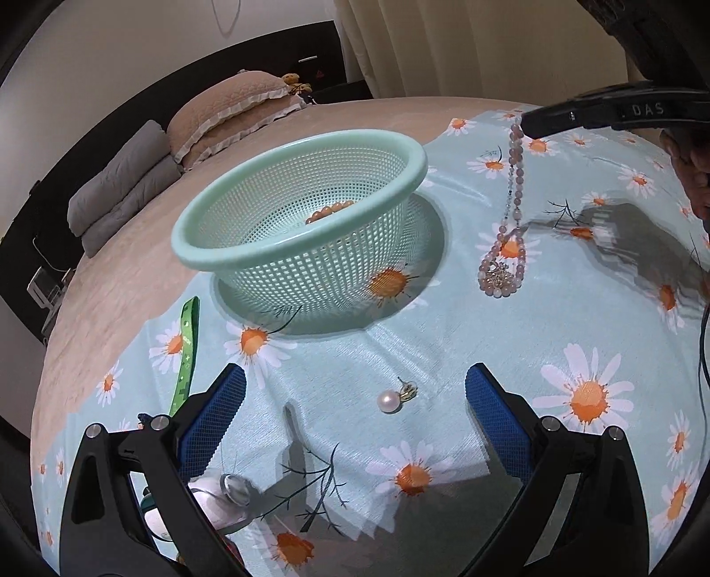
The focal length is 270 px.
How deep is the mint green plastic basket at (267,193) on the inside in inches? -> 2.7
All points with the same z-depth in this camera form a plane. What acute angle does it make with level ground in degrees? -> 46
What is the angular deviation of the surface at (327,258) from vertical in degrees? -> 26
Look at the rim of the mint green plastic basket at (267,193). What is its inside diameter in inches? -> 7.7
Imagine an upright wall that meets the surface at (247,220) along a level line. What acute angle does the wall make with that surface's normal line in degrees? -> 75
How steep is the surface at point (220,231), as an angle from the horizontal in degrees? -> 83
